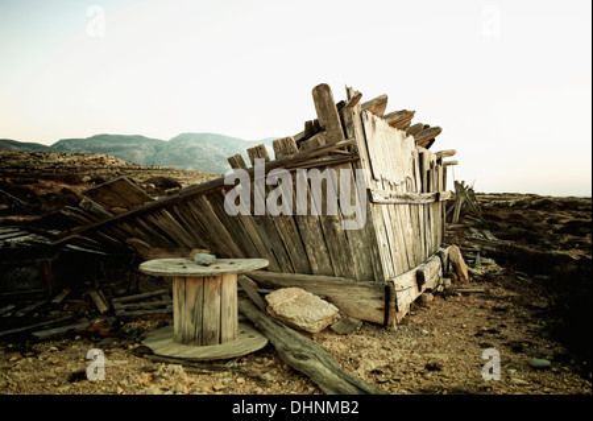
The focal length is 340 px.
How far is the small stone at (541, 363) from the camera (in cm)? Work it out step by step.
Opposite edges: (528, 363), (551, 365)
Physical size ≈ 20.7 cm
Apparent size = √((551 - 528)² + (365 - 363)²) = 23 px
Depth = focal length · physical size / apparent size = 340 · 20.7 / 23 = 306.0 cm
